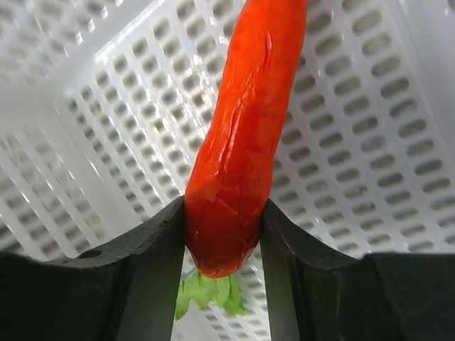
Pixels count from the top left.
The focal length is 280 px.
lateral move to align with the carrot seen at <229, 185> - 0.4cm right
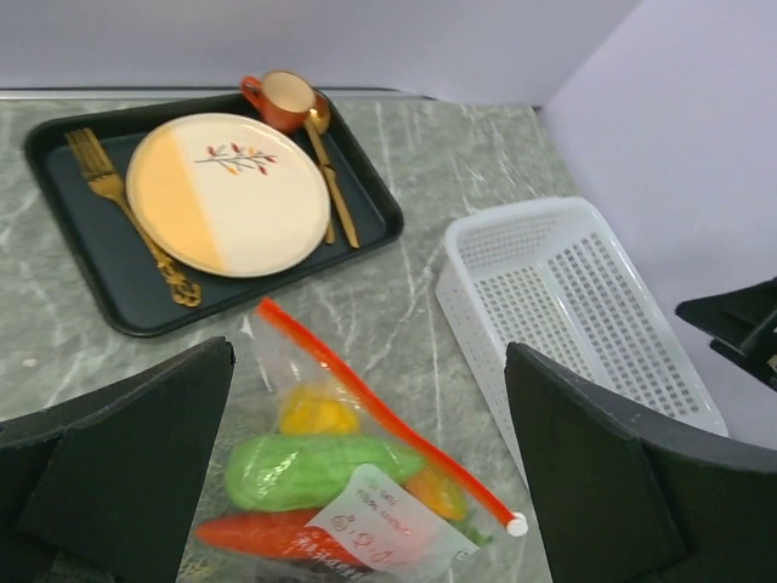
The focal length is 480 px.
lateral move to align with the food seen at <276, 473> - 6.1cm left
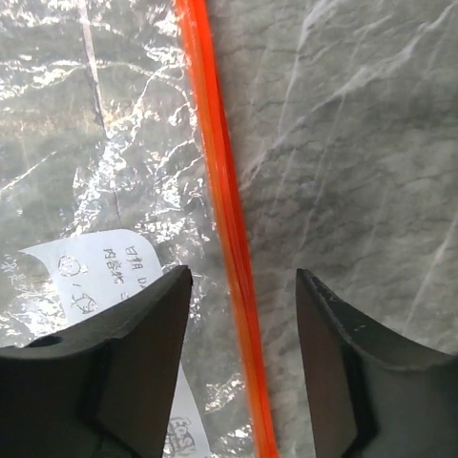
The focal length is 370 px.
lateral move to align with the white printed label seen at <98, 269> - 7.1cm left
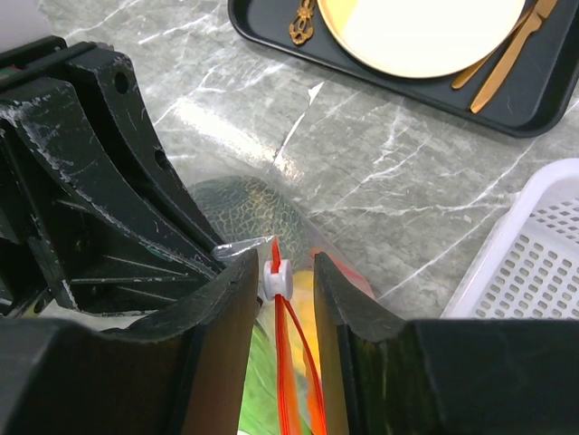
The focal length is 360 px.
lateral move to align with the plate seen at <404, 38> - 11.2cm right
